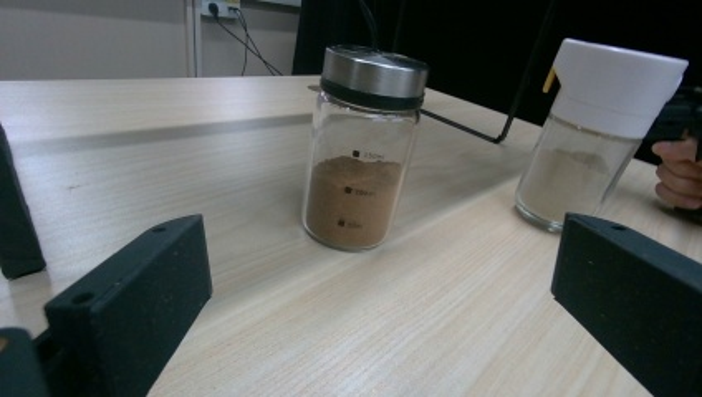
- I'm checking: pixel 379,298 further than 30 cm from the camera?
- no
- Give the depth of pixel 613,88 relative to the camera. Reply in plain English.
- The depth is 24.7 cm.
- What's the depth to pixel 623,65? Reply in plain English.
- Roughly 23.7 cm.
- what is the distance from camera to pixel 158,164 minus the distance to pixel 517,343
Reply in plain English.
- 10.9 cm more distance.
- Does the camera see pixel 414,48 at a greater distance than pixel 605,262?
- yes
